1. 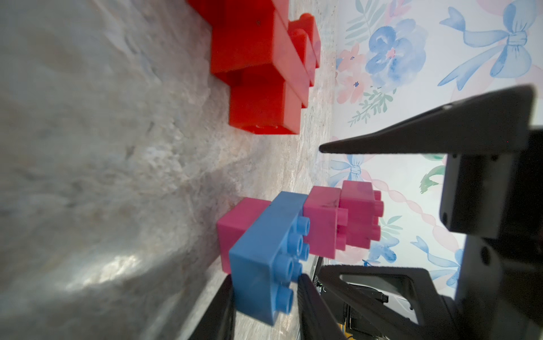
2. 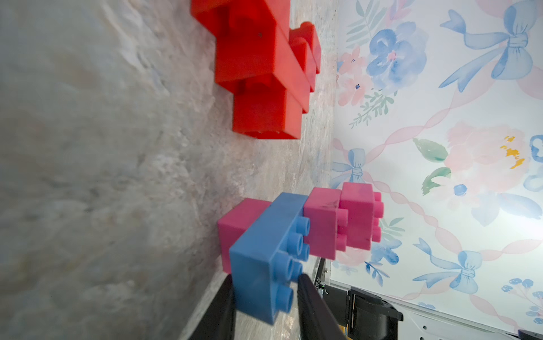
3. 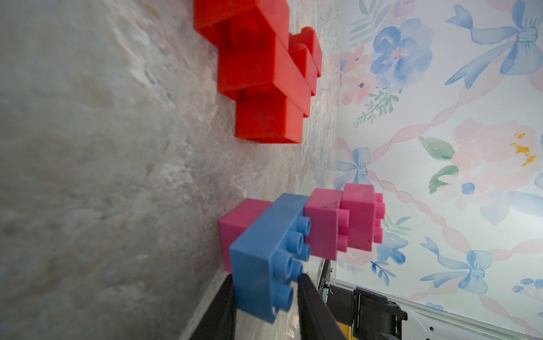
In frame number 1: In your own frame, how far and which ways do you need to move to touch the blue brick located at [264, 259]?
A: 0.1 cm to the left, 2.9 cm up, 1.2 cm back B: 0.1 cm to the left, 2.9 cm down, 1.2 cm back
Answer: A
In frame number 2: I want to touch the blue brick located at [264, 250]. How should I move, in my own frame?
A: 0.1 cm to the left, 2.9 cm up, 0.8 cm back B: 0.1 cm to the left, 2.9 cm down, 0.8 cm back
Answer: A
